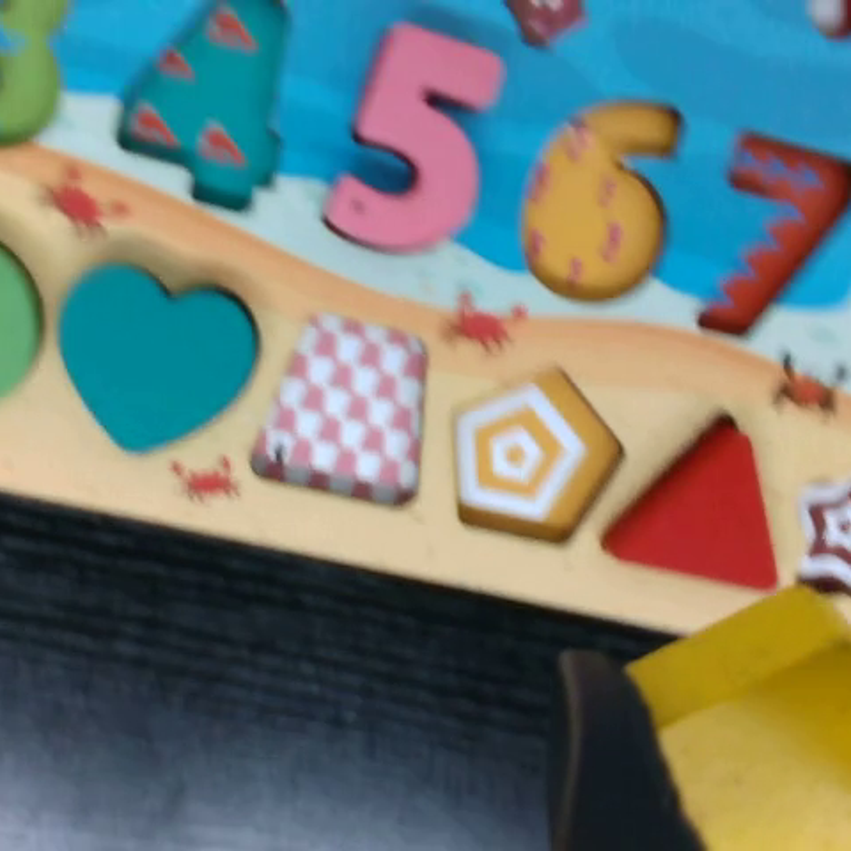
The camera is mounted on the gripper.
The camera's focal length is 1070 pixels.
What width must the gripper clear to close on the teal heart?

3.4 centimetres.

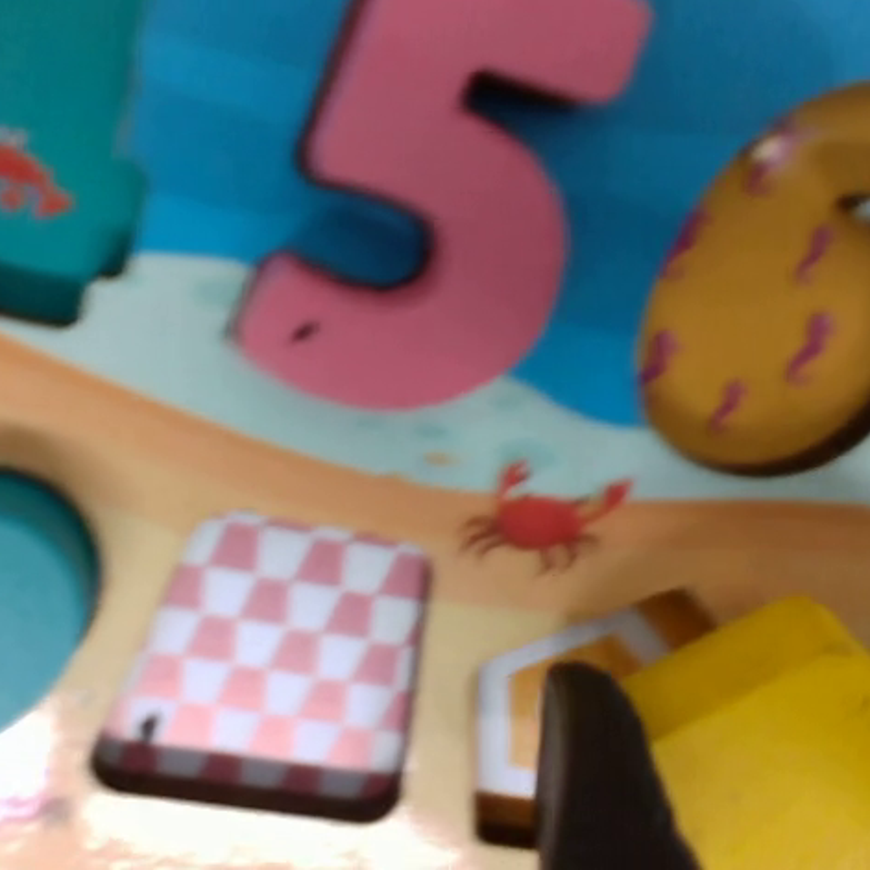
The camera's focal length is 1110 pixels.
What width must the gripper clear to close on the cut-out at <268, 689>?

3.0 centimetres.

